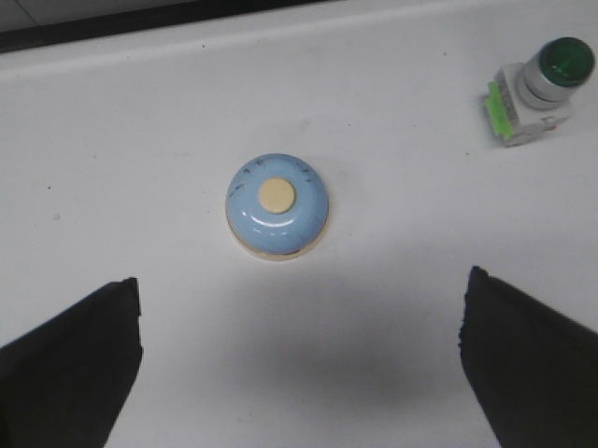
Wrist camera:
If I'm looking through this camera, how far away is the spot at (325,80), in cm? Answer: 30.9
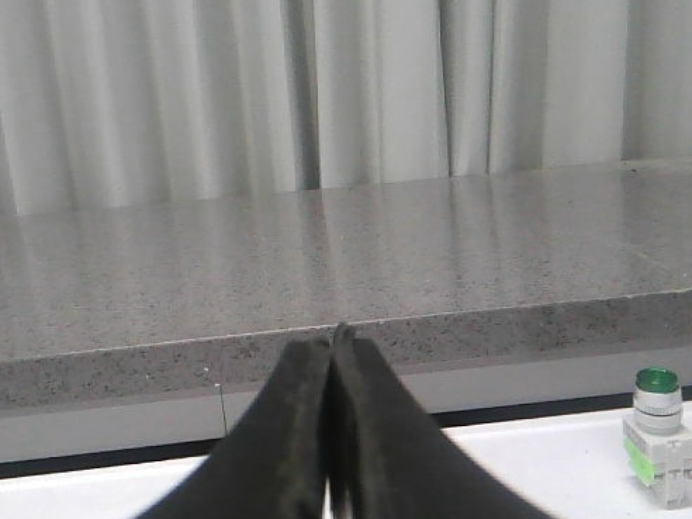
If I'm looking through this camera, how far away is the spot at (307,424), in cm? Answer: 9.2
